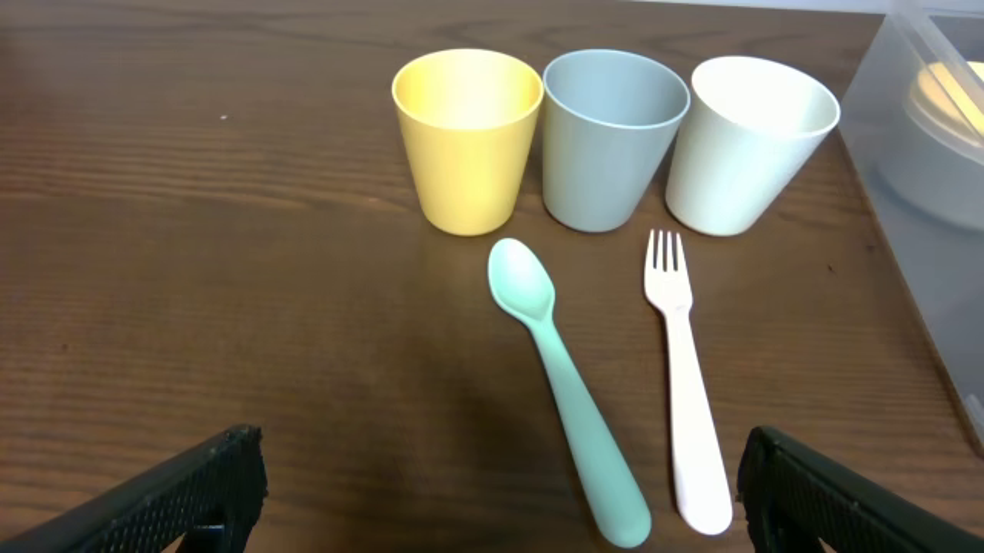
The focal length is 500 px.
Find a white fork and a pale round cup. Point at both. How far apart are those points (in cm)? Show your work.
White fork: pixel (701, 492), depth ≈ 20.2 cm
Pale round cup: pixel (729, 166), depth ≈ 26.3 cm
Offset across the image ≈ 15.1 cm
Depth offset = 26.3 - 20.2 = 6.1 cm
Total distance = sqrt(offset across the image^2 + depth offset^2) = sqrt(15.1^2 + 6.1^2) = 16.3 cm
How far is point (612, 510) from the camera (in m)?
0.194
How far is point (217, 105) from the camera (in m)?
0.373
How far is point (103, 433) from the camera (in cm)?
21.2
